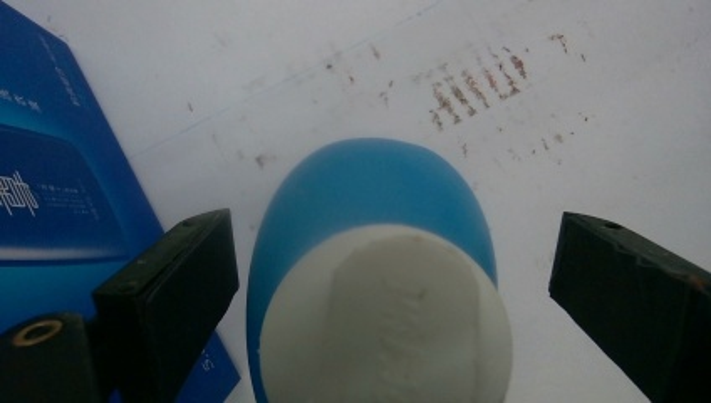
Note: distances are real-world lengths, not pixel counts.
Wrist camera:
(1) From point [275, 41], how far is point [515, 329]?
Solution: 24.5 cm.
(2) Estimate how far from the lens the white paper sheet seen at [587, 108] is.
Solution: 24.0 cm.
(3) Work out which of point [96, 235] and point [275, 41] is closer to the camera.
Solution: Point [96, 235].
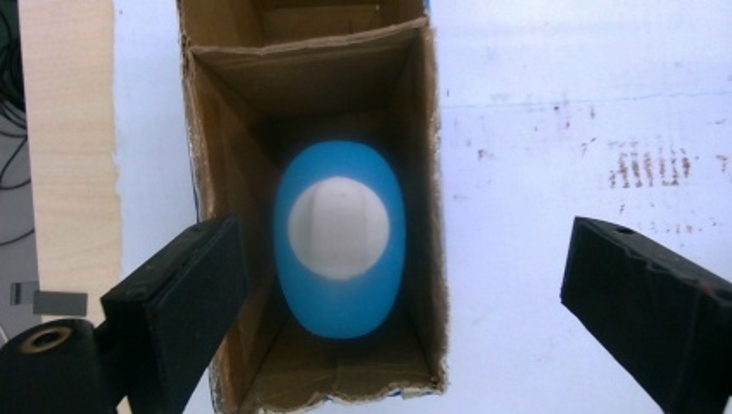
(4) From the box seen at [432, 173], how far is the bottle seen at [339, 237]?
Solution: 4.7 cm.
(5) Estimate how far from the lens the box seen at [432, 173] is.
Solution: 15.1 cm.
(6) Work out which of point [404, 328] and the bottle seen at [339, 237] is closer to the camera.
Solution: The bottle seen at [339, 237].
